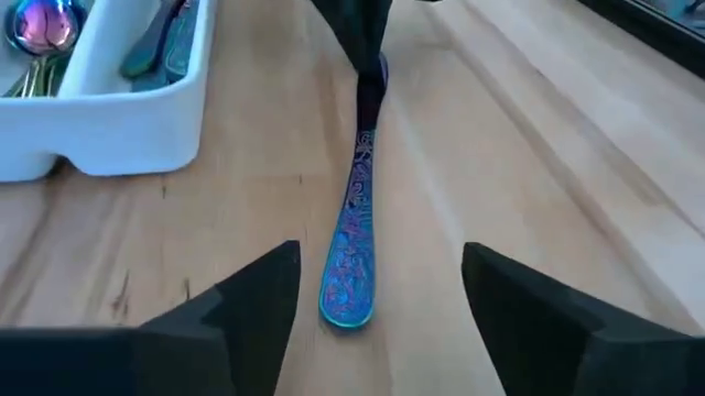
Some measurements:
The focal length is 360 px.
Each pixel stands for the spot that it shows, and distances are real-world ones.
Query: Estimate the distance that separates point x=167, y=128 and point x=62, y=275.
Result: 6.5 centimeters
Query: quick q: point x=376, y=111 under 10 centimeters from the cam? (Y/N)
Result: N
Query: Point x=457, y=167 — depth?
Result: 18.5 centimeters
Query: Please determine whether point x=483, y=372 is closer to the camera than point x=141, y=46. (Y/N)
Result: Y
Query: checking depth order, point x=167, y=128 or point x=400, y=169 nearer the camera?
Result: Point x=167, y=128
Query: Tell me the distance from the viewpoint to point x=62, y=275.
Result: 12.8 centimeters
